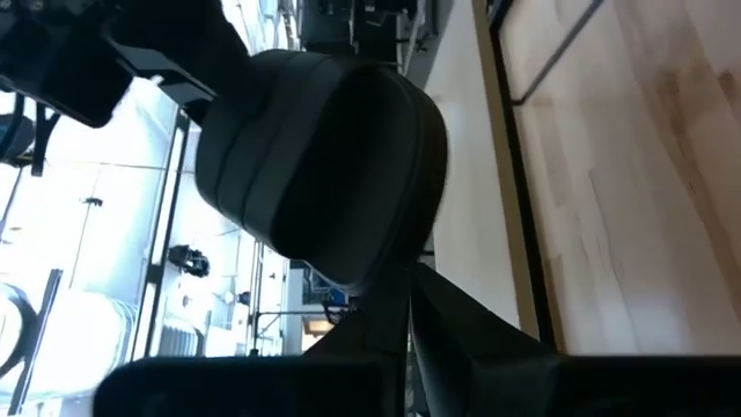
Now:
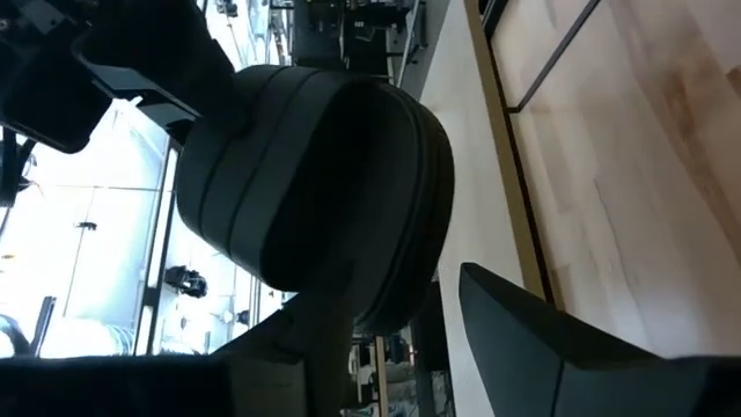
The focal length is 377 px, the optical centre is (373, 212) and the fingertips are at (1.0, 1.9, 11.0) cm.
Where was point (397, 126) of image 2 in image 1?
[398, 112]
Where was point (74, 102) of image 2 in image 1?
[99, 80]
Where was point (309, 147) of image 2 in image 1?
[316, 132]
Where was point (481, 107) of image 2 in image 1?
[480, 99]
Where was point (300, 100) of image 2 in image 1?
[311, 84]
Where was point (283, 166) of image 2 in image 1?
[291, 148]
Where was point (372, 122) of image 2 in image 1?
[373, 111]
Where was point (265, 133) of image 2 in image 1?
[276, 118]
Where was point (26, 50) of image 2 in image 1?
[58, 30]
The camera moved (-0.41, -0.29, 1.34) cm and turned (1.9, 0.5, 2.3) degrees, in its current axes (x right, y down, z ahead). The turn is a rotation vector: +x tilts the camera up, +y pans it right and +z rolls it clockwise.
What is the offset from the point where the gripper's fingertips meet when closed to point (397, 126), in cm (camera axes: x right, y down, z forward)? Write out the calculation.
Same point in image 1: (398, 112)
Lens distortion: small
Corrected for the turn = (398, 112) rotated by (-1.9, -0.5, -2.3) degrees = (391, 124)
Shift in x = 391 − 397 = -6 px, too small to triangulate
Estimated depth ≈ 14.8 cm
Right of the camera = (x − centre x) × depth ÷ focal length = (397 − 373) × 14.8 ÷ 377 = 0.9 cm
Down from the camera = (y − centre y) × depth ÷ focal length = (126 − 212) × 14.8 ÷ 377 = -3.4 cm
Offset = (right, down, depth) − fingertips = (0.9, -3.4, 14.8) − (1.0, 1.9, 11.0) = (-0.1, -5.3, 3.8) cm
Between the fingers? no
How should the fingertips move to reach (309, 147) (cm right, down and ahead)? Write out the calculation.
Same point in image 1: (316, 132)
Lens distortion: small
Corrected for the turn = (316, 132) rotated by (-1.9, -0.5, -2.3) degrees = (310, 147)
Shift in x = 310 − 309 = 1 px, too small to triangulate
Estimated depth ≈ 15.2 cm
Right of the camera = (x − centre x) × depth ÷ focal length = (309 − 373) × 15.2 ÷ 377 = -2.6 cm
Down from the camera = (y − centre y) × depth ÷ focal length = (147 − 212) × 15.2 ÷ 377 = -2.6 cm
Offset = (right, down, depth) − fingertips = (-2.6, -2.6, 15.2) − (1.0, 1.9, 11.0) = (-3.6, -4.5, 4.2) cm
Between the fingers? no
